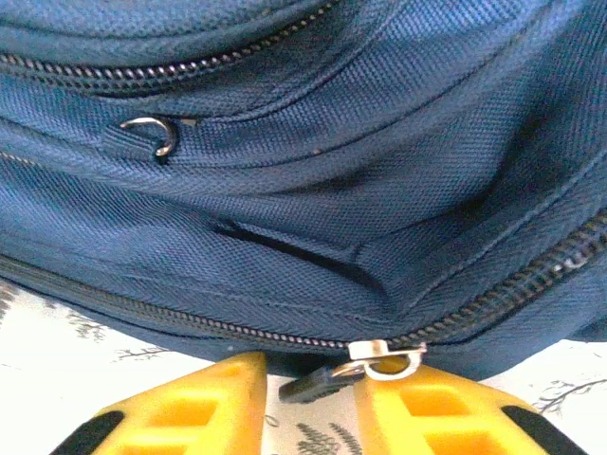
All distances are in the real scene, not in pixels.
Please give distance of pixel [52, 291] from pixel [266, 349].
Roughly 62 millimeters in a straight line.
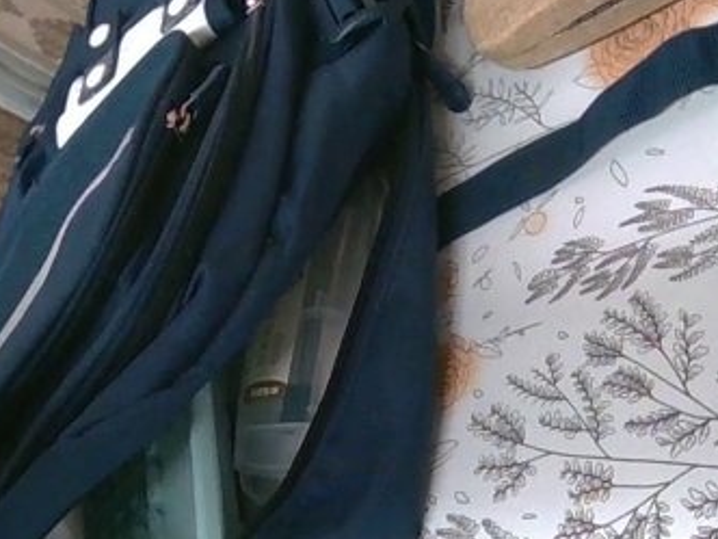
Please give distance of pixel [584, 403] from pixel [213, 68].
Roughly 184 millimeters in a straight line.
